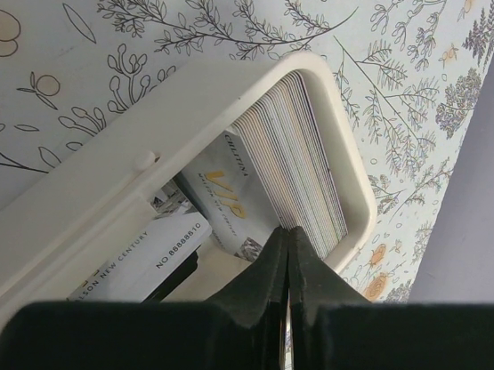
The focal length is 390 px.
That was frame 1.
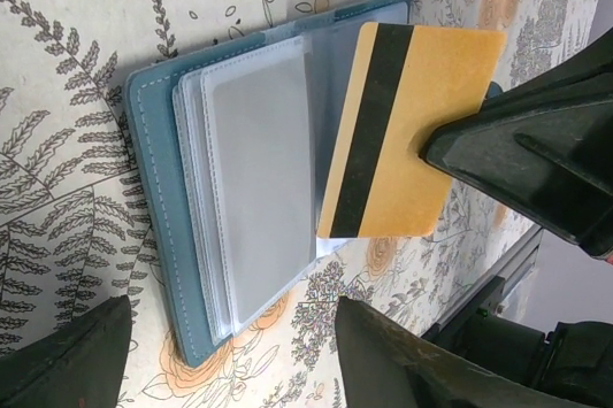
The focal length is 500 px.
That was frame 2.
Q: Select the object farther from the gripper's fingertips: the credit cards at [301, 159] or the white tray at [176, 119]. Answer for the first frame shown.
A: the white tray
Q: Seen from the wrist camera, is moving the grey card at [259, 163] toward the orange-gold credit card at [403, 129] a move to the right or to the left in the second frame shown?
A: right
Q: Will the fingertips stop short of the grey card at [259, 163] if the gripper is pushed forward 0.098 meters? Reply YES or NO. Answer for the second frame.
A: NO
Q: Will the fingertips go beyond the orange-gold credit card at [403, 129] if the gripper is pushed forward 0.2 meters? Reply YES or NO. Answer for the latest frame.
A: YES
